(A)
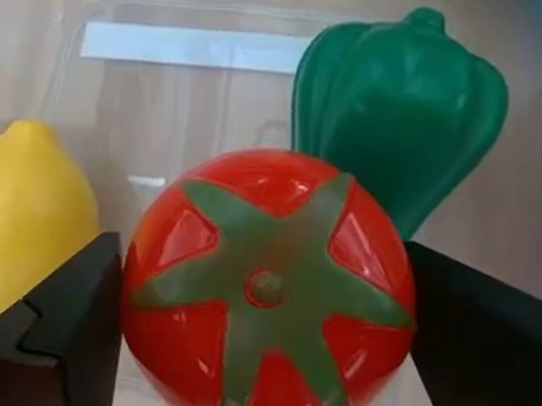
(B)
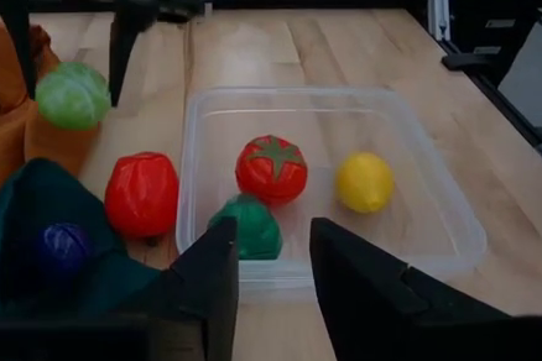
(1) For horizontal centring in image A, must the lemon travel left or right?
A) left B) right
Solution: B
